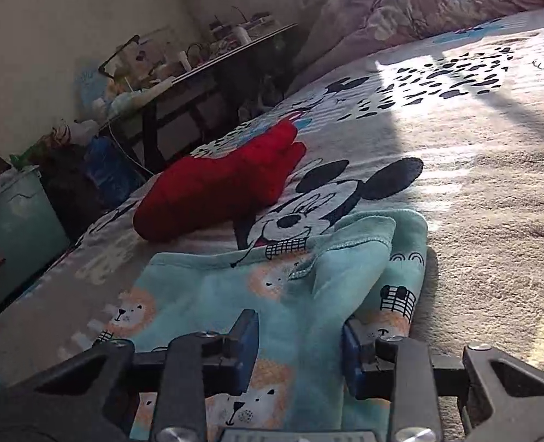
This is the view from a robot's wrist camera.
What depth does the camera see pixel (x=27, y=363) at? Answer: Approximately 36.2 centimeters.
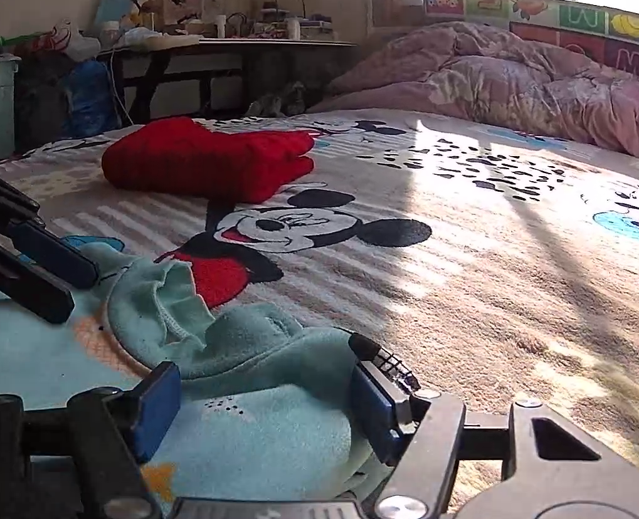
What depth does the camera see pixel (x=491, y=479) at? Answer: Approximately 15.1 centimeters.
